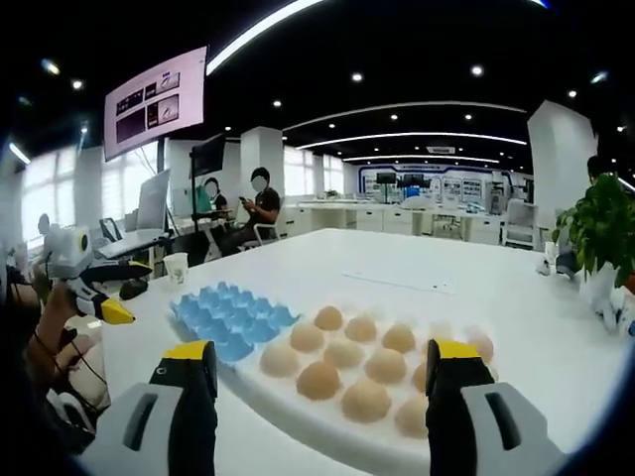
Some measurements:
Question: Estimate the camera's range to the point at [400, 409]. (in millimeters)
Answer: Roughly 130 mm

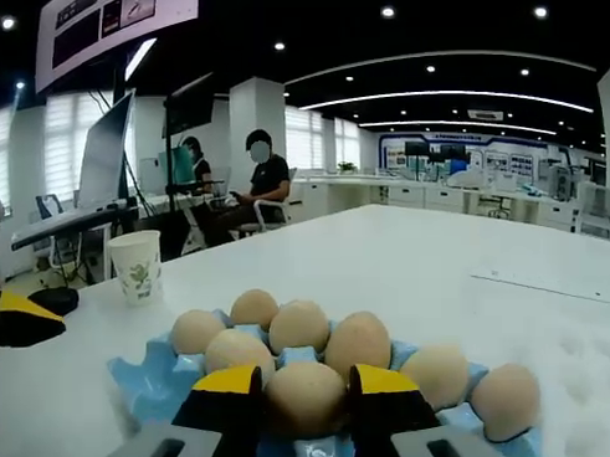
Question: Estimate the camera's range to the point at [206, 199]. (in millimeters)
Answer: Roughly 2050 mm

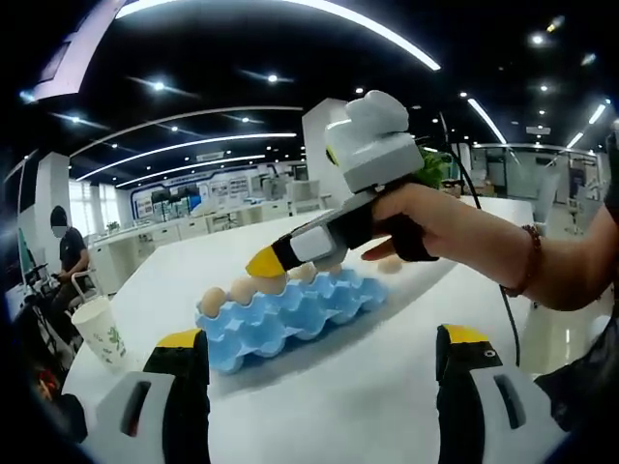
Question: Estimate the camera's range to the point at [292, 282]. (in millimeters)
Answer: Roughly 275 mm

